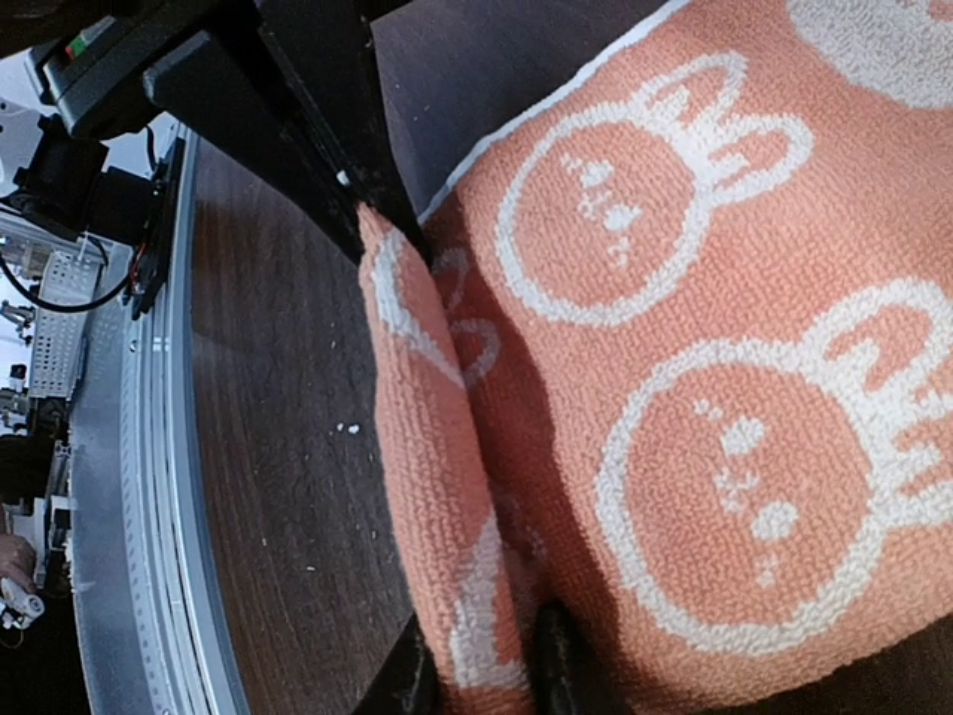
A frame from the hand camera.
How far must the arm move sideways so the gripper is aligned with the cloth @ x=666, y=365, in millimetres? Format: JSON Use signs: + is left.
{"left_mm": -31}
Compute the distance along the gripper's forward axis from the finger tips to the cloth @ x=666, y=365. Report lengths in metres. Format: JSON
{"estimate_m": 0.017}
